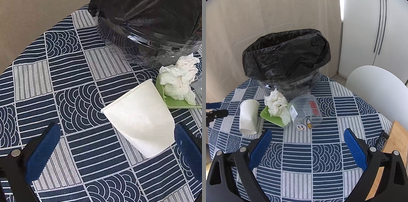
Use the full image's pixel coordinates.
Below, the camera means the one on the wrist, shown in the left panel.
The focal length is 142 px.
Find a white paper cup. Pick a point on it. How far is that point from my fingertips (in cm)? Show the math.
Where the fingertips would meet: at (116, 120), depth ≈ 13.1 cm
White paper cup: at (140, 118), depth ≈ 16.9 cm
Ahead = object depth − fingertip depth = 16.9 − 13.1 = 3.8 cm
Right of the fingertips ≈ 3.0 cm
Down from the fingertips ≈ 0.8 cm
Distance = √(ahead² + right² + down²) = √(3.8² + 3.0² + 0.8²) = 4.9 cm
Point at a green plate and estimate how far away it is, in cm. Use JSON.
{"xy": [176, 104], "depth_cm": 21.8}
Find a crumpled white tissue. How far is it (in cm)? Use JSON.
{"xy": [179, 81], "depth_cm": 21.1}
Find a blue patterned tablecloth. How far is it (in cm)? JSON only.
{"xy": [75, 81], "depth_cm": 23.5}
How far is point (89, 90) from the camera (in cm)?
23.1
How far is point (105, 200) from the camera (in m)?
0.147
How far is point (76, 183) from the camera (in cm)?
15.4
